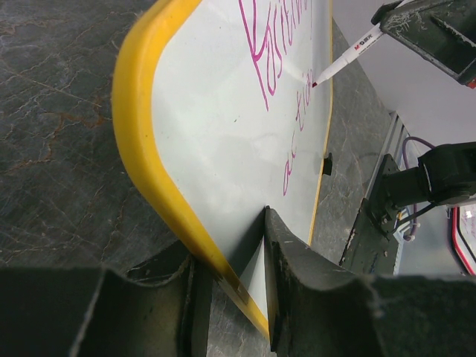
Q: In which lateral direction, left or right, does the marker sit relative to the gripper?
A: right
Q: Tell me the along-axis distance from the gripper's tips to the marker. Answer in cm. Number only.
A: 15.0
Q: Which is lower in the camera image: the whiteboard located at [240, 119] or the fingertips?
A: the fingertips
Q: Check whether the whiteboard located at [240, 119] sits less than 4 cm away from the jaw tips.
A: no
